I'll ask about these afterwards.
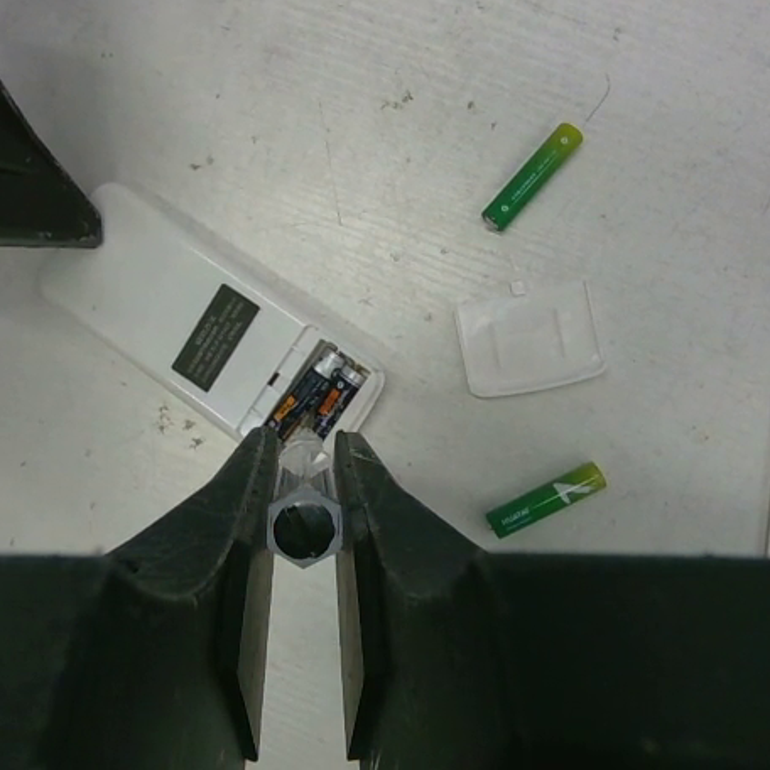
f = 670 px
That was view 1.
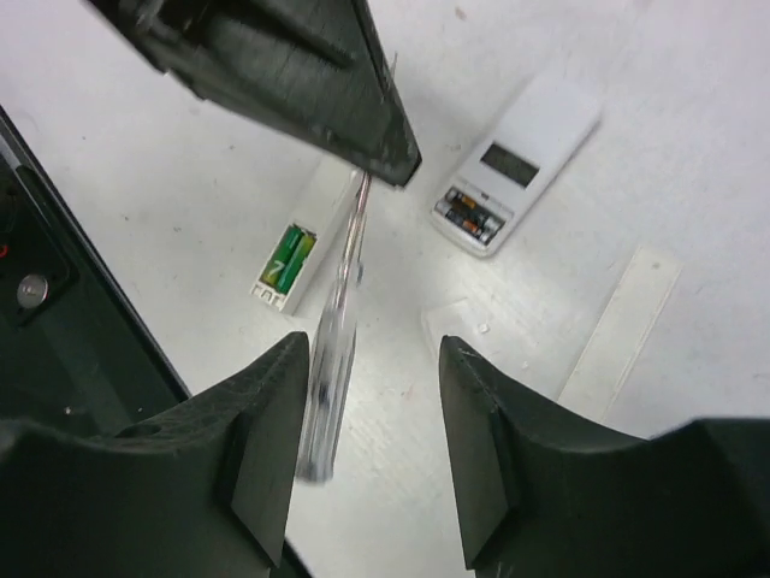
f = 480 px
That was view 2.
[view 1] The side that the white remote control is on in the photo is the left.
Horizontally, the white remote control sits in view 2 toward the right.
